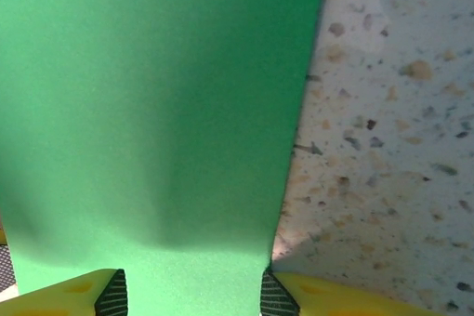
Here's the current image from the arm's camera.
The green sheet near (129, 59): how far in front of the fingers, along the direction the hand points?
0.015m more.
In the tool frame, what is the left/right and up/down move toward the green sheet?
It needs 0.015m to the left and 0.054m up.
